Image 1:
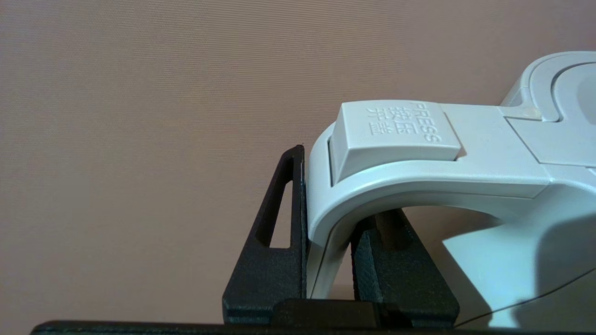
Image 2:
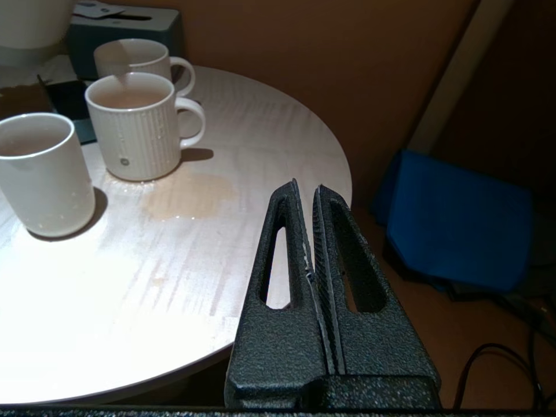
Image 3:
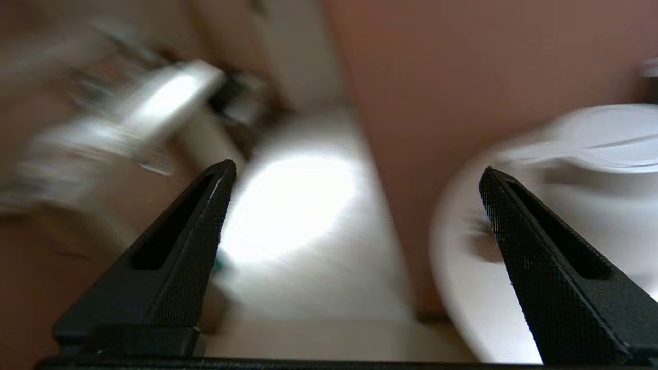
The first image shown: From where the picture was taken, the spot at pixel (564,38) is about 44.2 cm away.
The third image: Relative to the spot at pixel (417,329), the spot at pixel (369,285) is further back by 23.2 cm.
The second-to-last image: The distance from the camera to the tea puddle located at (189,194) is 54.0 cm.
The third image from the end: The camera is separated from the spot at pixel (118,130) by 44.4 cm.
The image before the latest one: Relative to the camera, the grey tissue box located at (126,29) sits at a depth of 70.0 cm.
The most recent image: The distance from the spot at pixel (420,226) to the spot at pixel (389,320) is 55.3 cm.
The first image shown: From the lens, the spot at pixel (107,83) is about 41.2 cm away.
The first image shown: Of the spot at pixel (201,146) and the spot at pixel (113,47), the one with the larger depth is the spot at pixel (201,146).
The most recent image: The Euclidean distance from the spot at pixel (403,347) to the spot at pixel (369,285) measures 32.0 cm.
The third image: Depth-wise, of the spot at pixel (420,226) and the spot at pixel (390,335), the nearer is the spot at pixel (420,226).
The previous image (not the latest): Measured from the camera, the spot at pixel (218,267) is 44.7 cm away.
